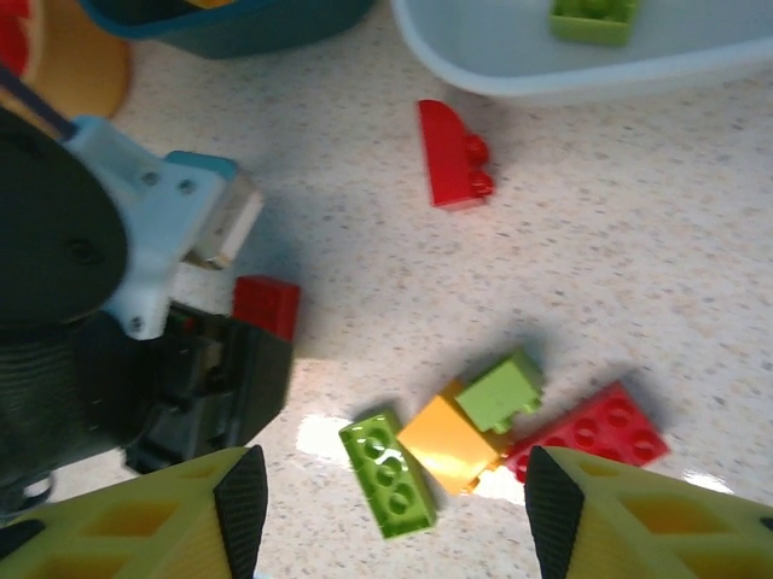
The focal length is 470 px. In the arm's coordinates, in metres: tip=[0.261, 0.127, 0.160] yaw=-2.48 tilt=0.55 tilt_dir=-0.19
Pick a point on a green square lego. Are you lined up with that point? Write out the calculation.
Green square lego: at (393, 483)
Going straight down, the gripper lands at: (500, 359)
Error right in the picture ≈ -0.058 m
Error up in the picture ≈ -0.073 m
Picture right, in the arm's axes = (cos(yaw), sin(yaw)) = (cos(-2.48), sin(-2.48)) = (-0.789, -0.614)
Picture up, in the arm's axes = (-sin(yaw), cos(yaw)) = (0.614, -0.789)
Move = error right × picture right + error up × picture up = -0.058 × (-0.789, -0.614) + (-0.073) × (0.614, -0.789) = (0.001, 0.093) m
Goal = tip + move = (0.261, 0.127) + (0.001, 0.093) = (0.262, 0.220) m
Length of the move = √(0.001² + 0.093²) = 0.093 m
Lined up (within 0.02 m)? 0.093 ≥ 0.02, so no
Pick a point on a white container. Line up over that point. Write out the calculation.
White container: at (489, 47)
Going straight down, the gripper lands at: (500, 359)
Error right in the picture ≈ -0.009 m
Error up in the picture ≈ 0.144 m
Picture right, in the arm's axes = (cos(yaw), sin(yaw)) = (cos(-2.48), sin(-2.48)) = (-0.789, -0.614)
Picture up, in the arm's axes = (-sin(yaw), cos(yaw)) = (0.614, -0.789)
Move = error right × picture right + error up × picture up = -0.009 × (-0.789, -0.614) + 0.144 × (0.614, -0.789) = (0.096, -0.108) m
Goal = tip + move = (0.261, 0.127) + (0.096, -0.108) = (0.357, 0.019) m
Length of the move = √(0.096² + (-0.108)²) = 0.144 m
Lined up to begin with (within 0.02 m)? 0.144 ≥ 0.02, so no
